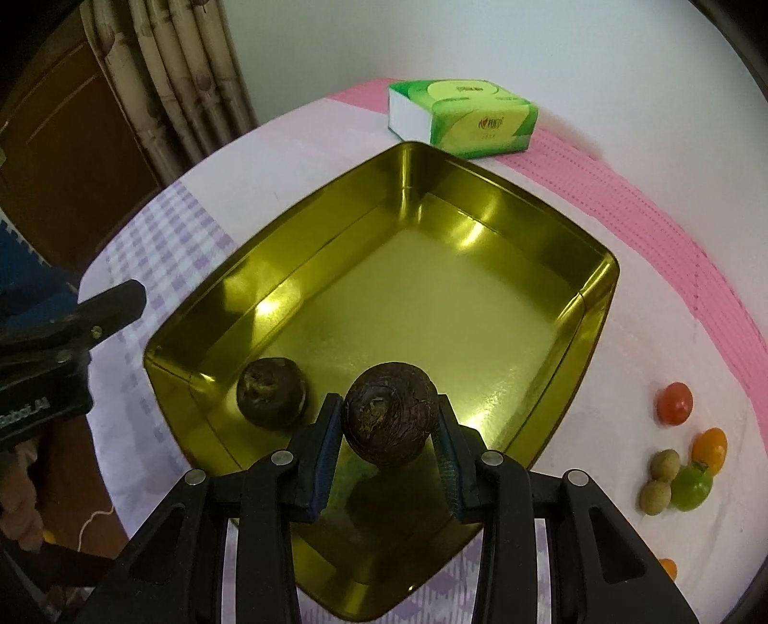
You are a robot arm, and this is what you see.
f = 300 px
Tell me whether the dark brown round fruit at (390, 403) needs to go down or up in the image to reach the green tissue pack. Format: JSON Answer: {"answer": "up"}
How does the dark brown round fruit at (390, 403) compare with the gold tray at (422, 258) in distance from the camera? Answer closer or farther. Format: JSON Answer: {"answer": "closer"}
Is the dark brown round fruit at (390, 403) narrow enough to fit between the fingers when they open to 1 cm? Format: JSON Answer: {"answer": false}
